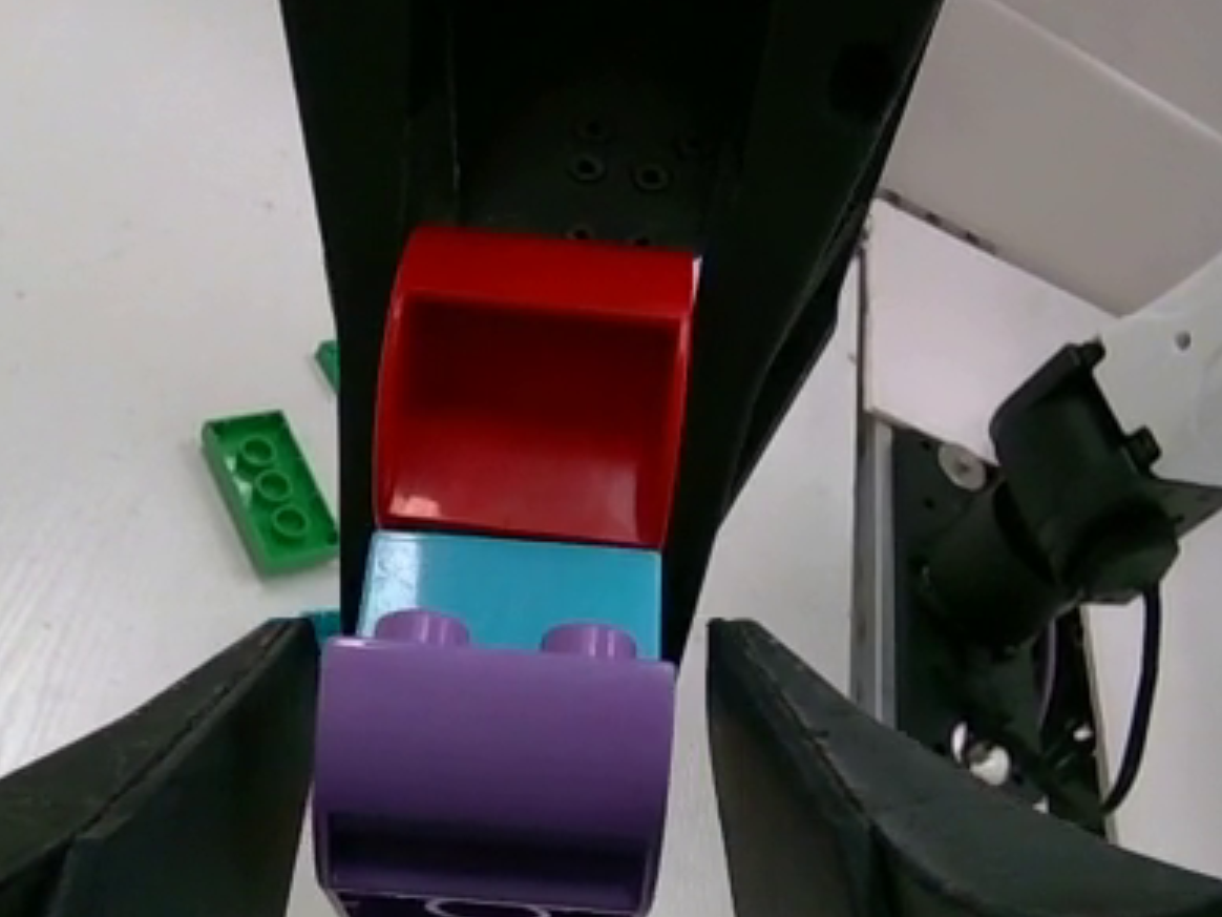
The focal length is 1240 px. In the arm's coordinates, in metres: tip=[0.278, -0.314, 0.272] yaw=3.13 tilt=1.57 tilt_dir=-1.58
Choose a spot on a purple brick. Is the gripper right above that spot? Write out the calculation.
Purple brick: at (489, 805)
Where the gripper would land: (502, 643)
Gap right in the image ≈ -0.008 m
Gap up in the image ≈ -0.032 m
Image right, in the arm's axes = (cos(yaw), sin(yaw)) = (cos(3.13), sin(3.13)) = (-1.000, 0.012)
Image up, in the arm's axes = (-sin(yaw), cos(yaw)) = (-0.012, -1.000)
Move = gap right · image right + gap up · image up = -0.008 · (-1.000, 0.012) + (-0.032) · (-0.012, -1.000) = (0.008, 0.032) m
Target = tip + move = (0.278, -0.314) + (0.008, 0.032) = (0.286, -0.282) m
Distance to move = √(0.008² + 0.032²) = 0.033 m
Lined up (within 0.02 m)? 0.033 ≥ 0.02, so no
